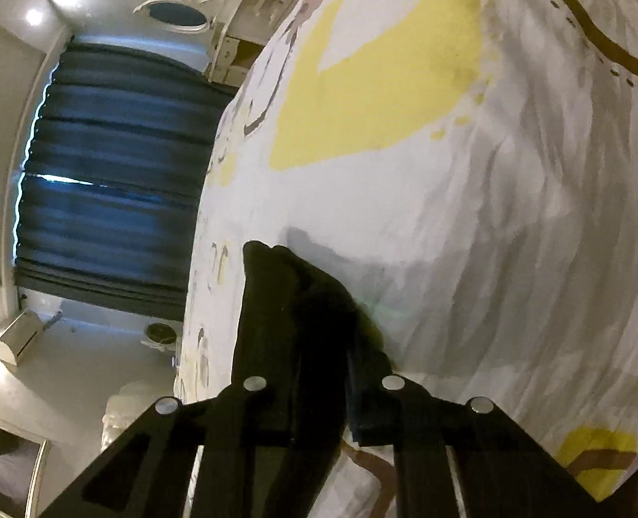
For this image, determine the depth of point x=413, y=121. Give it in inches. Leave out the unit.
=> 3.6
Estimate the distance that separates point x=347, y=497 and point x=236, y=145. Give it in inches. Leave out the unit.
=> 22.9
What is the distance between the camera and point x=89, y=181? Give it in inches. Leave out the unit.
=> 90.0
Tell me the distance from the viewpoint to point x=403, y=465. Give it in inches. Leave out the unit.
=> 1.9
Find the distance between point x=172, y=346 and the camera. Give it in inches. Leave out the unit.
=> 100.0
